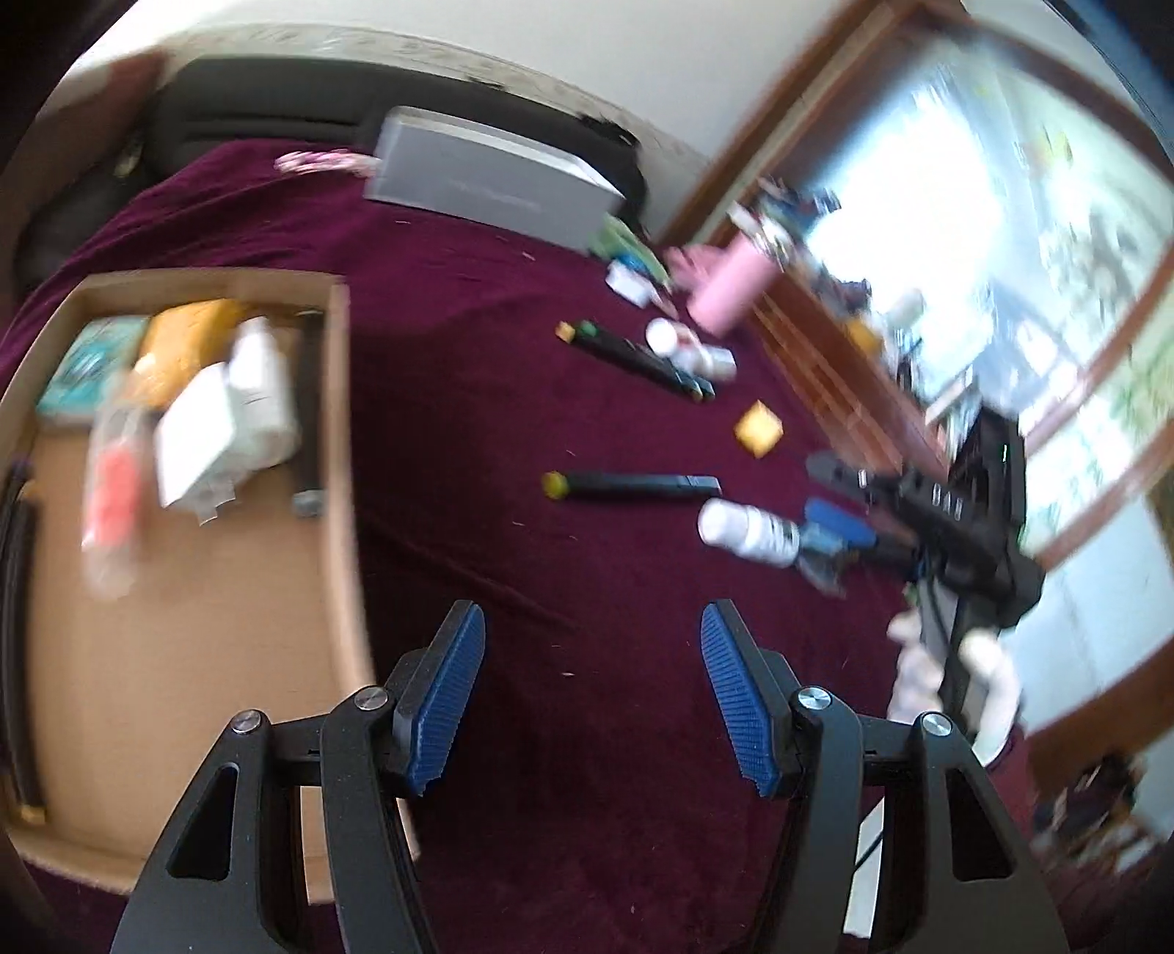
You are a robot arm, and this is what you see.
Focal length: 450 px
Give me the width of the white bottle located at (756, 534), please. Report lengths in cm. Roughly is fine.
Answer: 3 centimeters or so.
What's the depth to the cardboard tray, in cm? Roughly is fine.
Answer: It's roughly 13 centimeters from the lens.
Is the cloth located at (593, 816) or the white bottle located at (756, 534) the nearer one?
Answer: The cloth, it seems.
